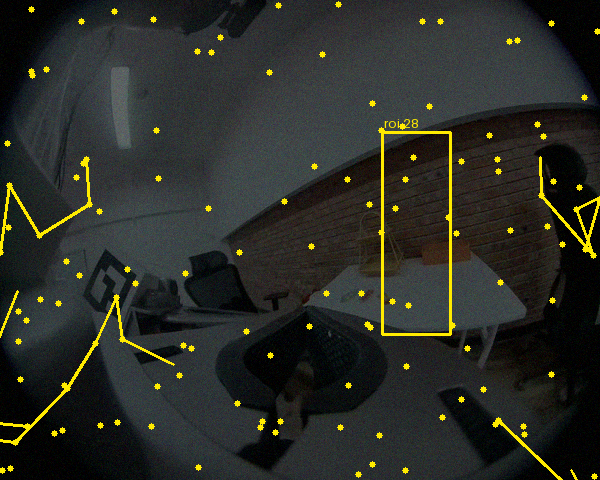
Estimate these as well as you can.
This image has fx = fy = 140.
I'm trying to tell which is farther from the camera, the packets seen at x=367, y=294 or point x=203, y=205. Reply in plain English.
Of the packets seen at x=367, y=294 and point x=203, y=205, the more remote from the camera is point x=203, y=205.
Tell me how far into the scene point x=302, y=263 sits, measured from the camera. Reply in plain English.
Point x=302, y=263 is at a depth of 1.379m.
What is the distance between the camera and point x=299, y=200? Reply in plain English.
The camera depth at point x=299, y=200 is 1.250m.
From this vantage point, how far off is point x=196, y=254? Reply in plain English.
From the viewpoint of this photo, point x=196, y=254 is 2.190m away.
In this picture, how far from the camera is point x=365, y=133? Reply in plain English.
In camera coordinates, point x=365, y=133 has a depth of 0.666m.
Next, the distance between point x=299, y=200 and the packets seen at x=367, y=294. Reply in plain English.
The Euclidean distance from point x=299, y=200 to the packets seen at x=367, y=294 measures 0.964m.
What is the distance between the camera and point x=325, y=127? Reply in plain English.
Looking through the camera, point x=325, y=127 is about 0.797m away.
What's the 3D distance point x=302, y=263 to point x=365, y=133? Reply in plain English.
Taking depth into account, point x=302, y=263 and point x=365, y=133 are 1.172m apart.
